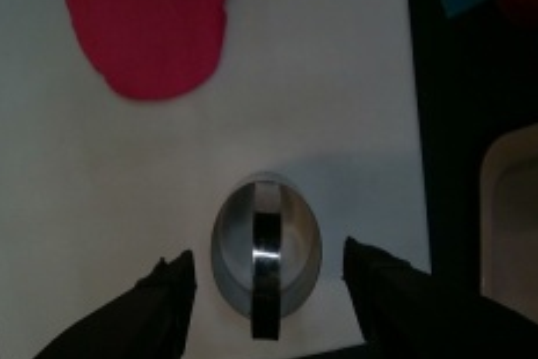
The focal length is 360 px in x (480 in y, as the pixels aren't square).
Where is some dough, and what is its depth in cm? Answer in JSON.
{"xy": [154, 10], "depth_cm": 19.4}
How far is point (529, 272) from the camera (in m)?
0.210
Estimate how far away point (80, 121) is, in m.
0.207
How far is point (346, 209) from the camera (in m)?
0.208
